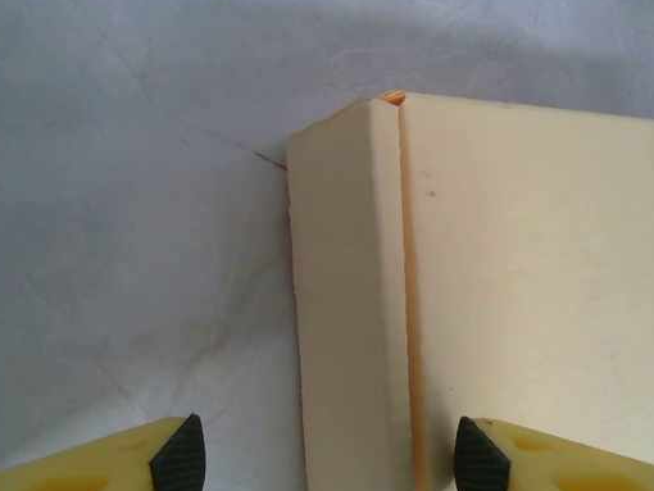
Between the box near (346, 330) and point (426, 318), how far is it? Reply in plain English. distance from point (426, 318) to the box near (346, 330) is roughly 0.019 metres
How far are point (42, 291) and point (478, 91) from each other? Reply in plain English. The distance from point (42, 291) to point (478, 91) is 0.133 metres.
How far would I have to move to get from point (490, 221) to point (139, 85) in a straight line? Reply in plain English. The distance from point (490, 221) to point (139, 85) is 0.080 metres.
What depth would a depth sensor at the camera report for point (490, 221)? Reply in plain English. The camera is separated from point (490, 221) by 0.102 metres.
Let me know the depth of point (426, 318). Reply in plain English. From the lens, point (426, 318) is about 0.095 metres away.
